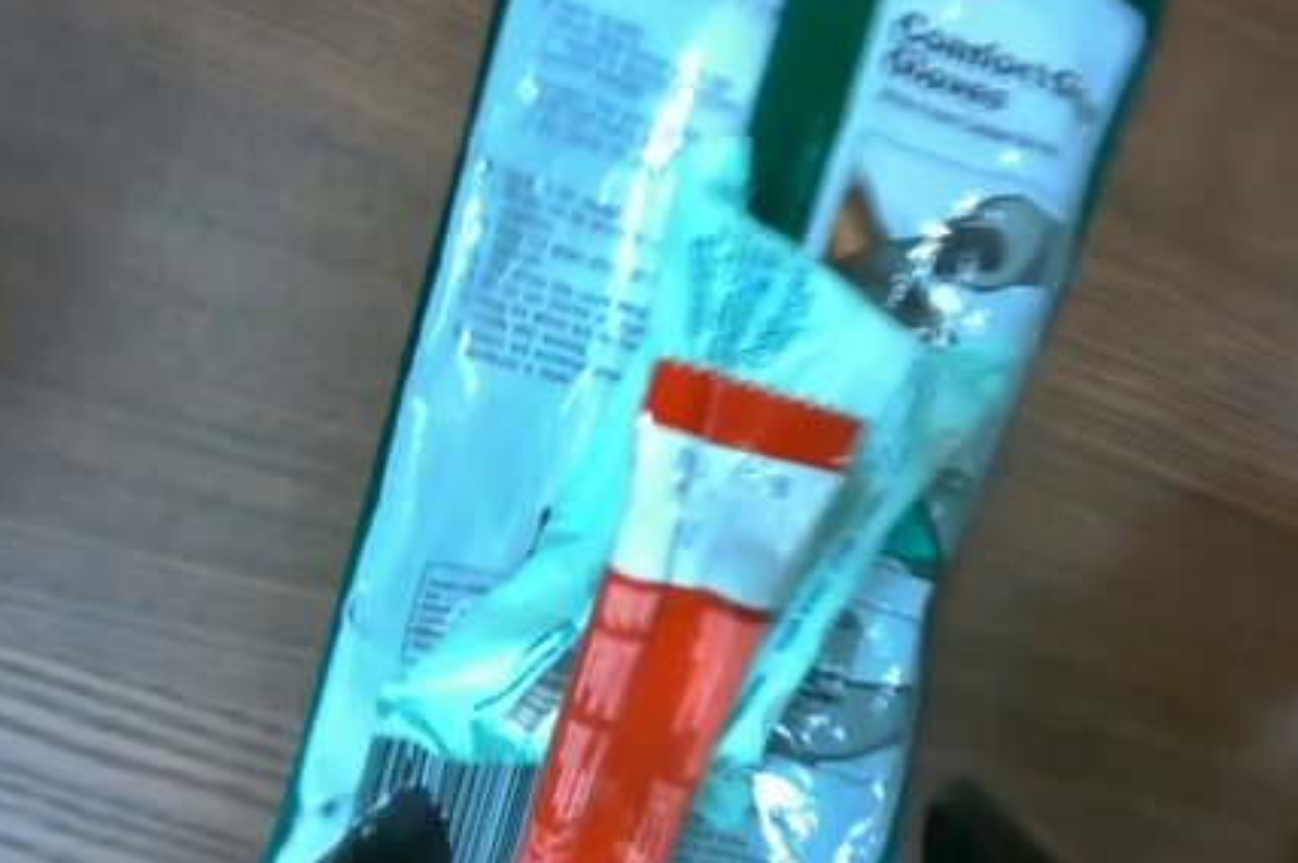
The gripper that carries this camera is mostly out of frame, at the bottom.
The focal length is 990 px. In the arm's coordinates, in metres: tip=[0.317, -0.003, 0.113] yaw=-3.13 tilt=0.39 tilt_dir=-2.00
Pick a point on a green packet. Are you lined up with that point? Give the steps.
Green packet: pixel (925, 68)
Going straight down, the gripper lands at: (628, 657)
Offset right in the picture ≈ 0.065 m
Offset up in the picture ≈ 0.111 m
Picture right, in the arm's axes = (cos(yaw), sin(yaw)) = (cos(-3.13), sin(-3.13)) = (-1.000, -0.012)
Picture up, in the arm's axes = (-sin(yaw), cos(yaw)) = (0.012, -1.000)
Move = offset right × picture right + offset up × picture up = 0.065 × (-1.000, -0.012) + 0.111 × (0.012, -1.000) = (-0.064, -0.112) m
Goal = tip + move = (0.317, -0.003) + (-0.064, -0.112) = (0.253, -0.115) m
Length of the move = √((-0.064)² + (-0.112)²) = 0.129 m
Lined up (within 0.02 m)? 0.129 ≥ 0.02, so no
